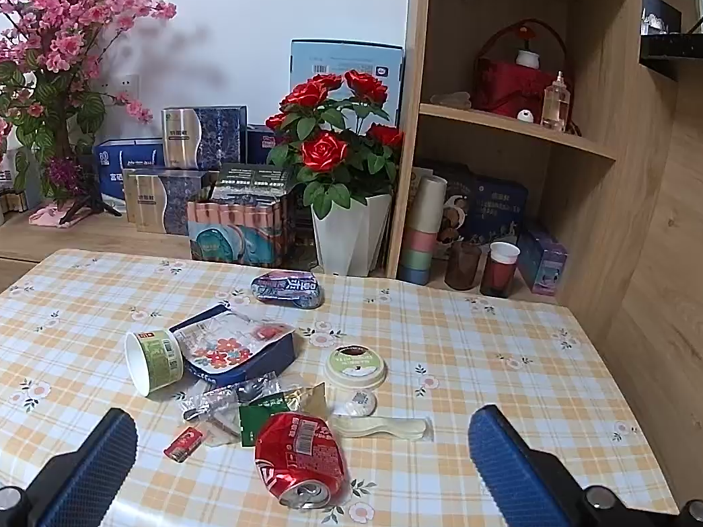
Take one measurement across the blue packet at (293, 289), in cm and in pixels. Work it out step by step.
Real size ≈ 12.7 cm
Edge pixels: (251, 285), (322, 292)
Size in pixels = √((322 - 251)² + (292 - 285)²) = 71 px
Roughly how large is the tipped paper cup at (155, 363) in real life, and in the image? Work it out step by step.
Real size ≈ 7.4 cm
Edge pixels: (145, 331), (163, 388)
Size in pixels = √((163 - 145)² + (388 - 331)²) = 60 px
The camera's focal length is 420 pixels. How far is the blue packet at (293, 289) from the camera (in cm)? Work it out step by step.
Distance = focal length × real size / size in pixels = 420 × 12.7 / 71 = 75.1 cm
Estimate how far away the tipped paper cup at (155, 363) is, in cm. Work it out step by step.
Distance = focal length × real size / size in pixels = 420 × 7.4 / 60 = 51.8 cm
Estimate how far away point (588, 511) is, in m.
0.061
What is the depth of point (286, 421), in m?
0.426
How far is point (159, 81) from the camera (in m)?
1.048
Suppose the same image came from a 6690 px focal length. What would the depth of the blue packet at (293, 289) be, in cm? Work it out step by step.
Distance = focal length × real size / size in pixels = 6690 × 12.7 / 71 = 1196.7 cm
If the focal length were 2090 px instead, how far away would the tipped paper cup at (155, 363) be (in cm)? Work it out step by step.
Distance = focal length × real size / size in pixels = 2090 × 7.4 / 60 = 257.8 cm
